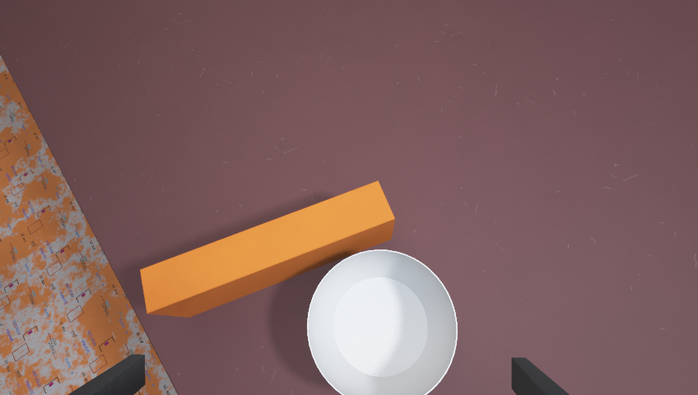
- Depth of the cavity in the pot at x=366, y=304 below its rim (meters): 0.058
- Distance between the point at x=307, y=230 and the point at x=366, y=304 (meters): 0.115
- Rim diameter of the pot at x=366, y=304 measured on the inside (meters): 0.136
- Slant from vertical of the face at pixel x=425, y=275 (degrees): 13
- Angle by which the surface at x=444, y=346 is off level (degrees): 74
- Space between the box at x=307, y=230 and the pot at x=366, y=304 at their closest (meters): 0.014
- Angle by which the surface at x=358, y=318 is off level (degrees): 0
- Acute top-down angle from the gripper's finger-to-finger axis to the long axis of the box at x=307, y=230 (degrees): 21
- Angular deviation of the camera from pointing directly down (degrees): 21
